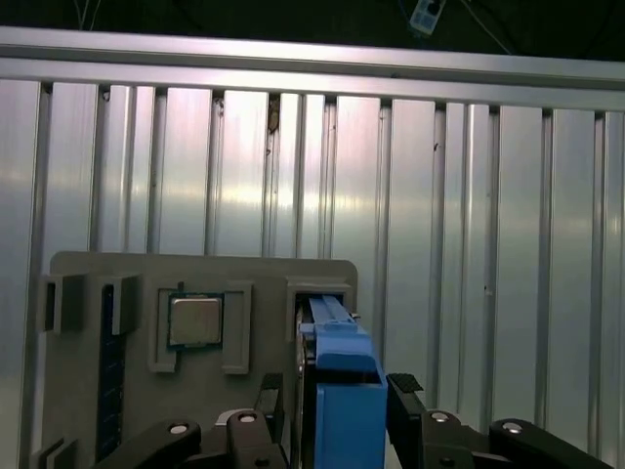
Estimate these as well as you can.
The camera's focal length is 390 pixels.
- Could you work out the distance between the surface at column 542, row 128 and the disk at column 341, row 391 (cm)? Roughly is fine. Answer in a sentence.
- distance from the surface at column 542, row 128 to the disk at column 341, row 391 is roughly 27 centimetres
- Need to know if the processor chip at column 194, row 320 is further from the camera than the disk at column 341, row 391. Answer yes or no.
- Yes.
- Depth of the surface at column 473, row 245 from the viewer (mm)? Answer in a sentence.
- The camera sees the surface at column 473, row 245 at a depth of 277 millimetres.
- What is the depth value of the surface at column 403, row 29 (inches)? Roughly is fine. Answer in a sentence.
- The surface at column 403, row 29 is at a depth of 45 inches.
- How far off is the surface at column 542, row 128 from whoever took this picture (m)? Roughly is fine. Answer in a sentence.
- The surface at column 542, row 128 has a depth from the camera of 0.28 metres.
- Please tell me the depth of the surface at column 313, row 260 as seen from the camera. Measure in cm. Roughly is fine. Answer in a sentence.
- The surface at column 313, row 260 appears at a camera distance of 26 centimetres.
